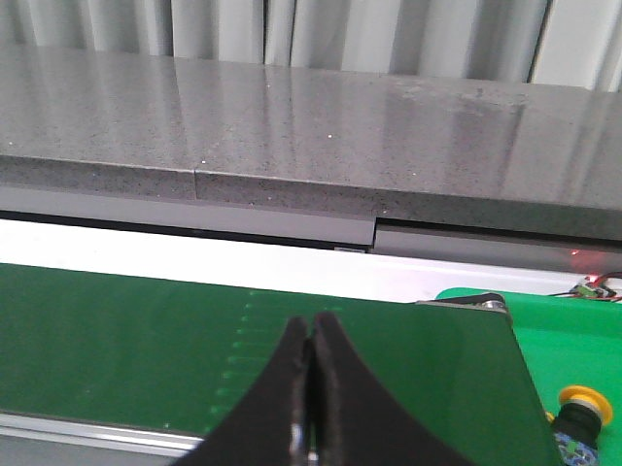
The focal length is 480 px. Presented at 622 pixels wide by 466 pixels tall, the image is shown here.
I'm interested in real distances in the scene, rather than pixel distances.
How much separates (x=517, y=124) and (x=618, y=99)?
34.9 cm

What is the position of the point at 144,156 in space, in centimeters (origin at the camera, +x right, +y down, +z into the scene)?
(-20.1, -8.0, 59.1)

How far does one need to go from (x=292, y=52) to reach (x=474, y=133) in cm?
51.8

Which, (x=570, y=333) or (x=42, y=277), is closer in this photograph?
(x=42, y=277)

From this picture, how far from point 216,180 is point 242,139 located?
4.70 inches

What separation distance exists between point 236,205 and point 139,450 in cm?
32.9

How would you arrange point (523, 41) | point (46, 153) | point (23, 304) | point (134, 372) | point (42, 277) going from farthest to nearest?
point (523, 41)
point (46, 153)
point (42, 277)
point (23, 304)
point (134, 372)

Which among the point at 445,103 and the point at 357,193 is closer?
the point at 357,193

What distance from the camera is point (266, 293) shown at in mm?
411

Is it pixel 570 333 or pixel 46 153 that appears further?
pixel 46 153

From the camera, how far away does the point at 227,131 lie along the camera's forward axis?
0.686m

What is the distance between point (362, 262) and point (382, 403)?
1.678 feet

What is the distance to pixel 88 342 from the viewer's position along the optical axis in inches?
13.97

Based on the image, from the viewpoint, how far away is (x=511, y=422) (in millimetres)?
311

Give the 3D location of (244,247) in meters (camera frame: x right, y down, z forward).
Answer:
(-0.079, 0.032, 0.598)

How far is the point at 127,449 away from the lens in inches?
11.83

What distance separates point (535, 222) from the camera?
1.791 ft

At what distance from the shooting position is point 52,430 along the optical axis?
0.995ft

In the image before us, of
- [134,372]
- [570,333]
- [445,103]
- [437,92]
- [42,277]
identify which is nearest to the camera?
[134,372]

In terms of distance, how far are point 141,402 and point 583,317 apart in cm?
41.9

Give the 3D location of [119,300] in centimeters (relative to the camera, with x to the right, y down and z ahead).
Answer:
(-15.5, 6.5, 39.6)

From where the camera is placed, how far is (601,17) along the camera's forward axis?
97.1 centimetres

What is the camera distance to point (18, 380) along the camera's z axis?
32.1 cm
